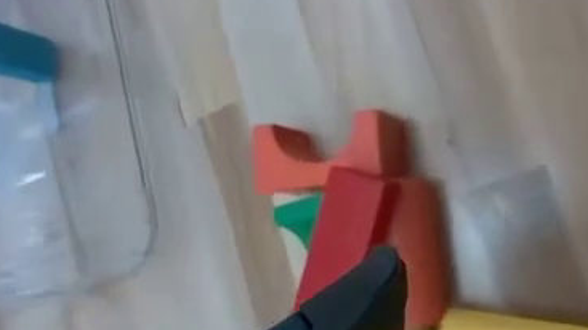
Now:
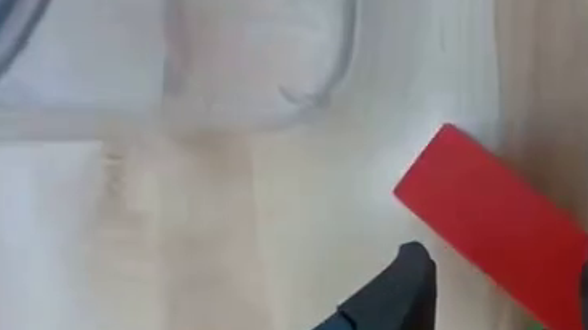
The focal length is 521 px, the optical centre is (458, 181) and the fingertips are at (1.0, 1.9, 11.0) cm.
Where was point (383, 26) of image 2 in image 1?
[168, 202]
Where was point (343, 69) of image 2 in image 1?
[156, 233]
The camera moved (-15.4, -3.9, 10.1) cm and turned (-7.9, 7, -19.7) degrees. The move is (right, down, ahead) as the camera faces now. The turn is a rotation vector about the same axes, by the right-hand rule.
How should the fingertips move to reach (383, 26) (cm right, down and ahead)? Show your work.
In image 1: (168, 202)
Lens distortion: small
With the camera's turn undone = (168, 202) rotated by (7.9, -7, 19.7) degrees = (97, 9)
Parallax in x = 97 - 383 = -286 px
Pixels from centre = 97 - 458 = -361 px
Depth = (focal length * move right - pixels from centre * move ahead) / parallax = (521 * (-15.4) - (-361) * 10.1) / (-286) = (-8023.4 - (-3646.1)) / (-286) = -4377.3 / (-286) = 15.3 cm
Right of the camera = (x - centre x) * depth / focal length = (383 - 458) * 15.3 / 521 = -2.2 cm
Down from the camera = (y - centre y) * depth / focal length = (26 - 181) * 15.3 / 521 = -4.6 cm
From the fingertips = (right, down, depth) - fingertips = (-2.2, -4.6, 15.3) - (1.0, 1.9, 11.0) = (-3.2, -6.5, 4.3) cm
Between the fingers? no
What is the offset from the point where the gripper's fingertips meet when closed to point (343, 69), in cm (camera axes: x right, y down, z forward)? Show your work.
In image 1: (156, 233)
Lens distortion: small
With the camera's turn undone = (156, 233) rotated by (7.9, -7, 19.7) degrees = (74, 37)
Parallax in x = 74 - 343 = -269 px
Pixels from centre = 74 - 458 = -384 px
Depth = (focal length * move right - pixels from centre * move ahead) / parallax = (521 * (-15.4) - (-384) * 10.1) / (-269) = (-8023.4 - (-3878.4)) / (-269) = -4145 / (-269) = 15.4 cm
Right of the camera = (x - centre x) * depth / focal length = (343 - 458) * 15.4 / 521 = -3.4 cm
Down from the camera = (y - centre y) * depth / focal length = (69 - 181) * 15.4 / 521 = -3.3 cm
From the fingertips = (right, down, depth) - fingertips = (-3.4, -3.3, 15.4) - (1.0, 1.9, 11.0) = (-4.4, -5.2, 4.4) cm
Between the fingers? no
